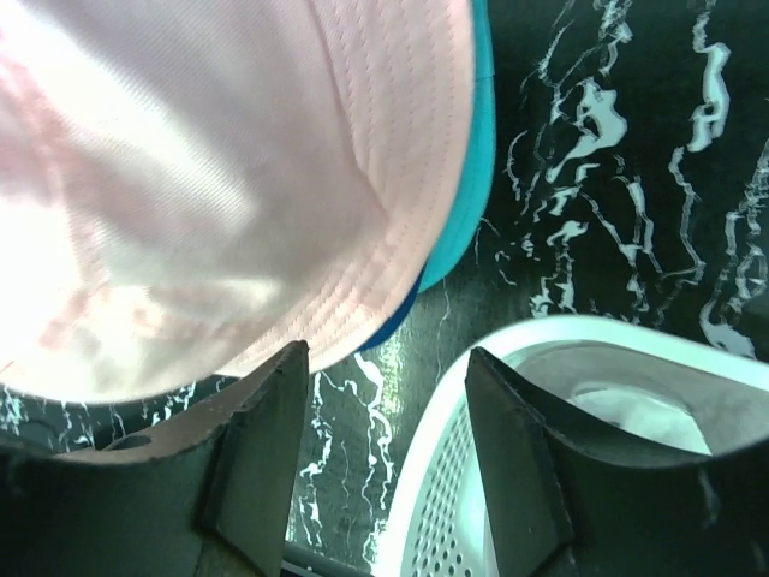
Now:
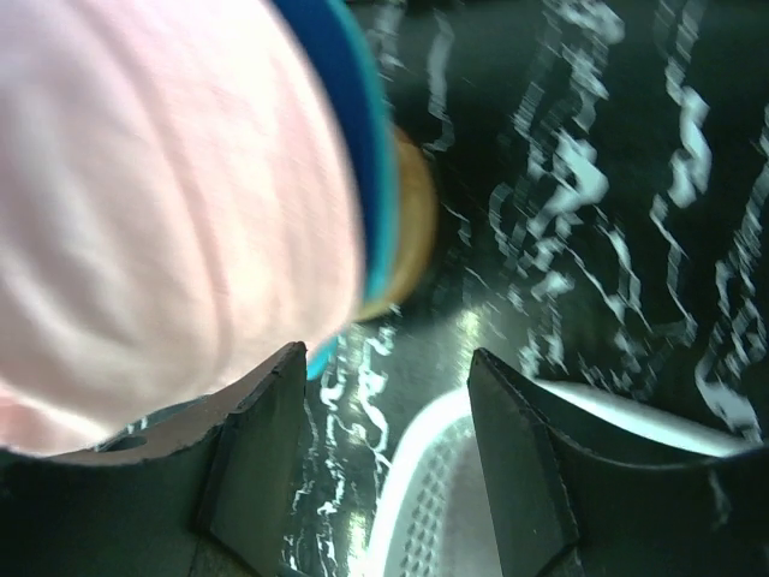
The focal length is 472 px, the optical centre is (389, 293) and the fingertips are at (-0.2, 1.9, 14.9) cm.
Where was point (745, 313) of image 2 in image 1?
[750, 256]
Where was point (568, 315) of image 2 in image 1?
[581, 259]
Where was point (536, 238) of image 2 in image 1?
[554, 186]
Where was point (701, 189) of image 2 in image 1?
[716, 134]
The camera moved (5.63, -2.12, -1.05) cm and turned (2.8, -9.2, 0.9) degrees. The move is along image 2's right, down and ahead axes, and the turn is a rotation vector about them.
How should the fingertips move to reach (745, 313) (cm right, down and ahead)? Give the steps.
Match in image 1: (750, 256)
Lens distortion: small
With the camera's turn undone = (750, 256) rotated by (-2.8, 9.2, -0.9) degrees = (886, 268)
Parallax in x = 886 - 745 = 141 px
Pixels from centre = 886 - 389 = 497 px
Depth = (focal length · move right - pixels from centre · move ahead) / parallax = (472 · 5.63 - 497 · (-1.05)) / 141 = (2657.36 - (-521.85)) / 141 = 3179.21 / 141 = 22.5 cm
Right of the camera ≈ 17.2 cm
Down from the camera ≈ 0.9 cm
Offset = (right, down, depth) - fingertips = (17.2, 0.9, 22.5) - (-0.2, 1.9, 14.9) = (17.4, -1.0, 7.6) cm
Between the fingers? no
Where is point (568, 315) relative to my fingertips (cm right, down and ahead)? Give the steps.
Match in image 1: (581, 259)
Lens distortion: small
With the camera's turn undone = (581, 259) rotated by (-2.8, 9.2, -0.9) degrees = (675, 276)
Parallax in x = 675 - 568 = 107 px
Pixels from centre = 675 - 389 = 286 px
Depth = (focal length · move right - pixels from centre · move ahead) / parallax = (472 · 5.63 - 286 · (-1.05)) / 107 = (2657.36 - (-300.3)) / 107 = 2957.66 / 107 = 27.6 cm
Right of the camera = (x - centre x) · depth / focal length = (568 - 389) · 27.6 / 472 = 10.5 cm
Down from the camera = (y - centre y) · depth / focal length = (315 - 293) · 27.6 / 472 = 1.3 cm
Offset = (right, down, depth) - fingertips = (10.5, 1.3, 27.6) - (-0.2, 1.9, 14.9) = (10.7, -0.6, 12.7) cm
Between the fingers? no
